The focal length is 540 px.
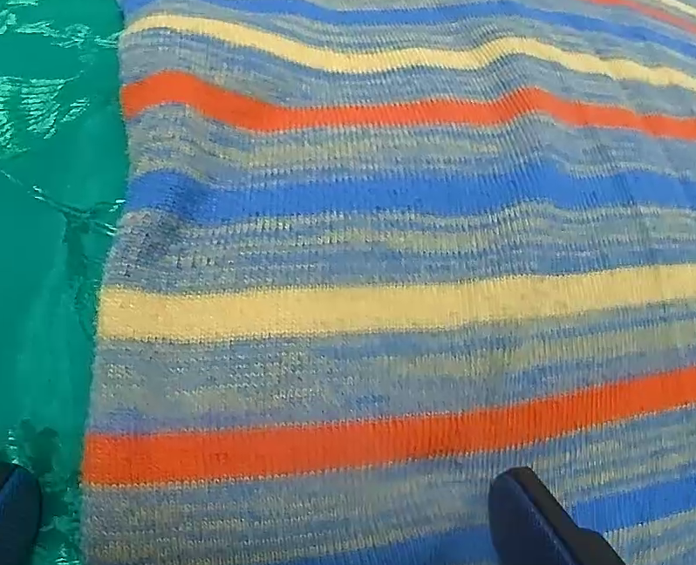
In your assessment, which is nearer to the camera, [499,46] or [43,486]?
[43,486]

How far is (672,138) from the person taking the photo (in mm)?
150

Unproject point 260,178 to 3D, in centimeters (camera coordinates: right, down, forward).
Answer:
(-1.8, -2.2, 11.2)

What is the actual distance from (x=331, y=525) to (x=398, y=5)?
0.490 feet

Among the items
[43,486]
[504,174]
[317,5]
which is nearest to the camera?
[43,486]

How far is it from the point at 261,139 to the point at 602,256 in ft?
0.274

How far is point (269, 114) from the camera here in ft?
0.400

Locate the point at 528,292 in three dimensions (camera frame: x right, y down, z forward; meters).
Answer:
(0.038, 0.002, 0.111)

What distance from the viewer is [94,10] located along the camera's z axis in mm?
140

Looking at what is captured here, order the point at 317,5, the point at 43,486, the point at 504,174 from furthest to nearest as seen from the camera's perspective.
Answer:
1. the point at 317,5
2. the point at 504,174
3. the point at 43,486

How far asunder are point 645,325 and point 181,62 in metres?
0.125

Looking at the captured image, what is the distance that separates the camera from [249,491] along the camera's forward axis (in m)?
0.085

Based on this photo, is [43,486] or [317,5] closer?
[43,486]

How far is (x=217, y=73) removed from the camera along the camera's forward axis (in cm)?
12.2

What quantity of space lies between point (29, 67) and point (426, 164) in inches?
4.31

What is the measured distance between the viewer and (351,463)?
90mm

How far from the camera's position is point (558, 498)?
0.094 metres

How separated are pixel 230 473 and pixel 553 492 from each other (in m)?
0.061

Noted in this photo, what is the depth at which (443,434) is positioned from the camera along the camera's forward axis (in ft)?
0.312

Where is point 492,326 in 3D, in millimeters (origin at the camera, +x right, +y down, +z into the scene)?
(29, 8, 106)

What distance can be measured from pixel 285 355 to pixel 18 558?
0.205 ft

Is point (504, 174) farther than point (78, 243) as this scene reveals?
Yes

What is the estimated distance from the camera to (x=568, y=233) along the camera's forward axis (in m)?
0.121
